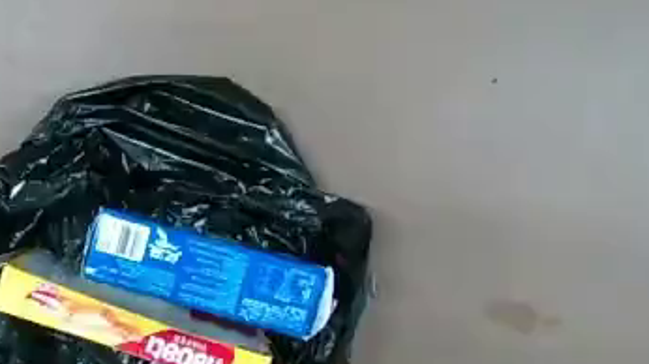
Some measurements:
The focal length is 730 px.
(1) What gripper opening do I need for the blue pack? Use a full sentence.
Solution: The real-world width of the blue pack is close to 2.1 inches.
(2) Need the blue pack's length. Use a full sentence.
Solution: The longest measurement of the blue pack is around 7.4 inches.
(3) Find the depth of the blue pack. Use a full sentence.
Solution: The distance from the camera to the blue pack is 21.3 inches.
